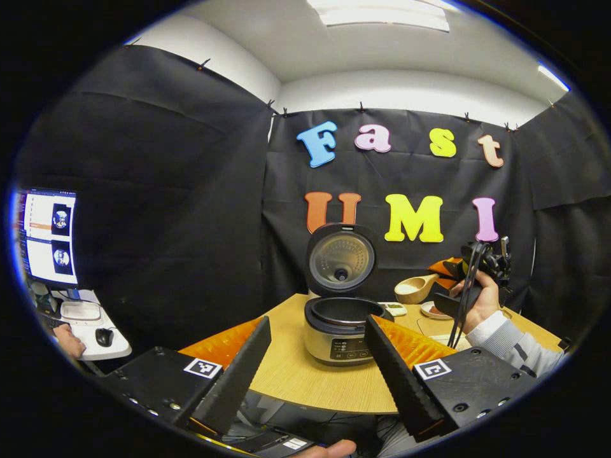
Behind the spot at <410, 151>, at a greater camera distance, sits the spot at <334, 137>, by 17.7 cm.
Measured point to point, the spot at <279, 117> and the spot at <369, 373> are 177.3 cm apart.
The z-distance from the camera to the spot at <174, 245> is 80.5 cm.
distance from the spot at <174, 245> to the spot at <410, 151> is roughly 145.2 cm
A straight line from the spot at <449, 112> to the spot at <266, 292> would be 209.0 cm long.
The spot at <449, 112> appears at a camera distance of 105.9 cm.
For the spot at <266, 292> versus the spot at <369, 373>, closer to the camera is the spot at <369, 373>.
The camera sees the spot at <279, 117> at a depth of 137.8 cm.
